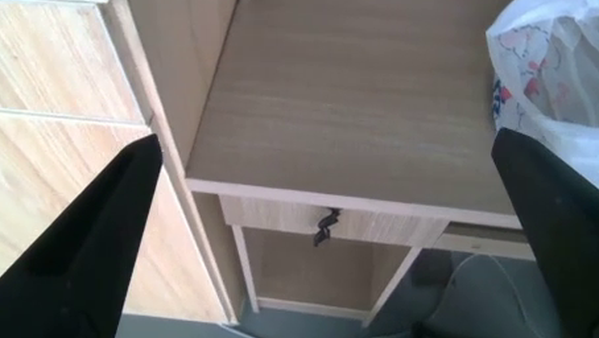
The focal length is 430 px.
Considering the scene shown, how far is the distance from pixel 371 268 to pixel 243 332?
14.00 inches

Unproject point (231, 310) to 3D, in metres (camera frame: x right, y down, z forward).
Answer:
(-0.152, 0.317, 0.976)

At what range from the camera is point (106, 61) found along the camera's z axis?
1.085 feet

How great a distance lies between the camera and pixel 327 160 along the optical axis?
51.7cm

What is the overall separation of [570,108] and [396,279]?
1.285ft

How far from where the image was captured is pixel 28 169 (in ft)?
1.591

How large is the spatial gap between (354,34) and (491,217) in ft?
1.040

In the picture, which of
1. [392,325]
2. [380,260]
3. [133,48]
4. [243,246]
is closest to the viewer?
[133,48]

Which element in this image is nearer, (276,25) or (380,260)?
(276,25)

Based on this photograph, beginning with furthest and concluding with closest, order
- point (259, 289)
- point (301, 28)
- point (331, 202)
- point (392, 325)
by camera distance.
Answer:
point (392, 325)
point (259, 289)
point (301, 28)
point (331, 202)

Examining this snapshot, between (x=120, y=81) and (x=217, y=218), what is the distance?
0.346 m

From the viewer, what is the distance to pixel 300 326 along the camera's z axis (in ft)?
3.631

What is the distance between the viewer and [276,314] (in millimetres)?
1119

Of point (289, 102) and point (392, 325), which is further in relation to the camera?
point (392, 325)

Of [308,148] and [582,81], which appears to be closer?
[308,148]

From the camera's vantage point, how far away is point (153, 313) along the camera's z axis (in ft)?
3.334

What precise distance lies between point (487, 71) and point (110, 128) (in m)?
0.491

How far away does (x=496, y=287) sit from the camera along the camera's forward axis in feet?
3.846

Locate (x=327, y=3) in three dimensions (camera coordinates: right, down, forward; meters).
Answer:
(0.043, -0.255, 0.679)

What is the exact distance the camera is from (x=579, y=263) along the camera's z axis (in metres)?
0.094

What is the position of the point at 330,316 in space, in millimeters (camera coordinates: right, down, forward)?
(77, 374, 1120)

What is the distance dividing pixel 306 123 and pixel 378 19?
23.1 cm

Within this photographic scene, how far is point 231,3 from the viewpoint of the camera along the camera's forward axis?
63.5cm
